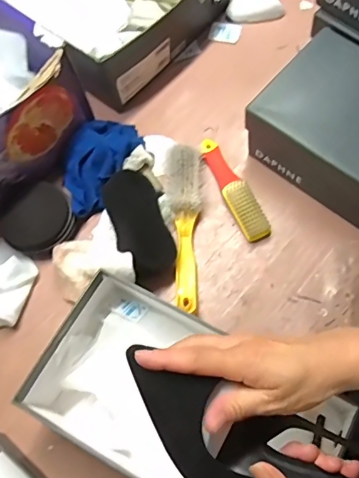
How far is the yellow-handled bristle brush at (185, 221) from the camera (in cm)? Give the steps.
Edge pixels: (182, 144), (182, 310)
Physical span across the line of sight ≈ 20.8 cm
Apparent span = 310 − 144 = 166 px
Focal length ≈ 470 px
Distance from the camera = focal length × physical span ÷ apparent span = 470 × 20.8 ÷ 166 = 58.9 cm
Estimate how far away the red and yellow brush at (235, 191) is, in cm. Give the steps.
Edge pixels: (206, 139), (262, 240)
Physical span across the line of sight ≈ 15.0 cm
Apparent span = √((262 − 206)² + (240 − 139)²) = 115 px
Distance from the camera = focal length × physical span ÷ apparent span = 470 × 15.0 ÷ 115 = 61.3 cm
